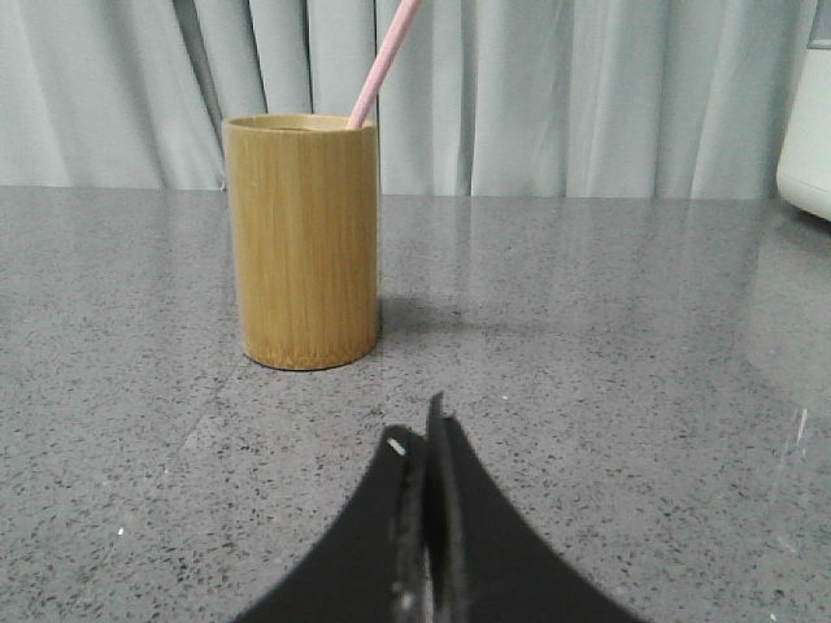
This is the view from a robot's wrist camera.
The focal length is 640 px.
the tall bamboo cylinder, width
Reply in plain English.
roughly 7.6 cm
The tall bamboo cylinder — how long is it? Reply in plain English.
15.0 cm, roughly.
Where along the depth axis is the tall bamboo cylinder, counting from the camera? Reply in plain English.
The tall bamboo cylinder sits about 32.6 cm away.
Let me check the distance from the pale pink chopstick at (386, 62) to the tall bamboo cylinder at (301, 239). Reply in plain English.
They're about 9.7 cm apart.
